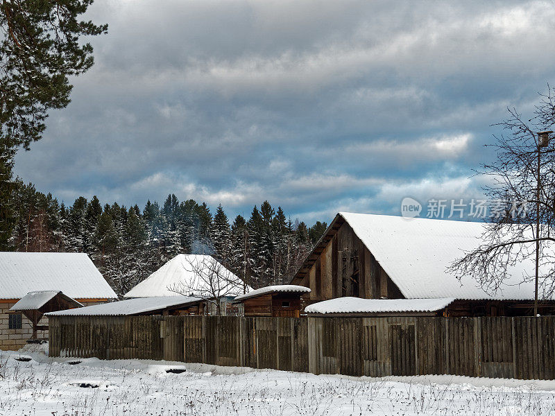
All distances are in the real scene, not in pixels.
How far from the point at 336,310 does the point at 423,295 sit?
7386mm

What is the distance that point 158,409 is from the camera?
14641mm

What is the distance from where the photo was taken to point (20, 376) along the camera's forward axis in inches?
804

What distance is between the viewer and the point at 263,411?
45.8 ft

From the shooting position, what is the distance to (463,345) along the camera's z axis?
1981 cm

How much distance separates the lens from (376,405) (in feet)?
48.6

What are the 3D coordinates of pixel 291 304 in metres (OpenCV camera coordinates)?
(0.77, 5.48, 35.38)

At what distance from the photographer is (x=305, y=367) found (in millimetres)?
23156

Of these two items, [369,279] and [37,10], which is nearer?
[37,10]

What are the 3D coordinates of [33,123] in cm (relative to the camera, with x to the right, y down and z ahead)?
(-974, -339, 2478)

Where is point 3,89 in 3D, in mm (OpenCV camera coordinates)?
(-10520, -4535, 23797)

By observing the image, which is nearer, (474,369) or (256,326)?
(474,369)

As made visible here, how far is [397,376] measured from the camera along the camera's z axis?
68.5 feet

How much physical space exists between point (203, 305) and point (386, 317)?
1538cm

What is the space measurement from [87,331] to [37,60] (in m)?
14.2

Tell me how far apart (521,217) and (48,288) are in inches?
1377

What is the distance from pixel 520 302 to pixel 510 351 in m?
15.5

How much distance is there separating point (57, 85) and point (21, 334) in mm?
24882

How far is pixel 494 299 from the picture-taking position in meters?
32.2

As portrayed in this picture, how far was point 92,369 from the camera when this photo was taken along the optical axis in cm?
2641

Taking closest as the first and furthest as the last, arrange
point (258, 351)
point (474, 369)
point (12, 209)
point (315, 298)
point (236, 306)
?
1. point (474, 369)
2. point (258, 351)
3. point (12, 209)
4. point (315, 298)
5. point (236, 306)

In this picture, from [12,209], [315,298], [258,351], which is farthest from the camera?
[315,298]
